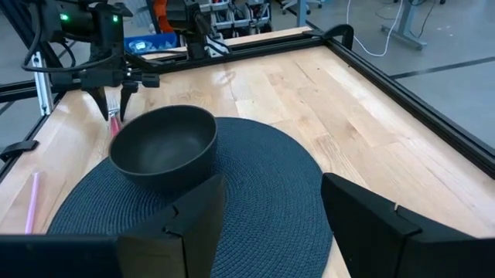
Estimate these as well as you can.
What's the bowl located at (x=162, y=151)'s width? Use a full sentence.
In reality, the bowl located at (x=162, y=151) is 146 mm wide.
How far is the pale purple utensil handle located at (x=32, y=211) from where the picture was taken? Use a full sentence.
Looking through the camera, the pale purple utensil handle located at (x=32, y=211) is about 361 mm away.
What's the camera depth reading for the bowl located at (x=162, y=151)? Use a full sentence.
The estimated depth of the bowl located at (x=162, y=151) from the camera is 400 mm.
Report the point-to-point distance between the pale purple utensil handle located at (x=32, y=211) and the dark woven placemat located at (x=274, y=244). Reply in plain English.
Straight-line distance, the pale purple utensil handle located at (x=32, y=211) to the dark woven placemat located at (x=274, y=244): 353 mm.
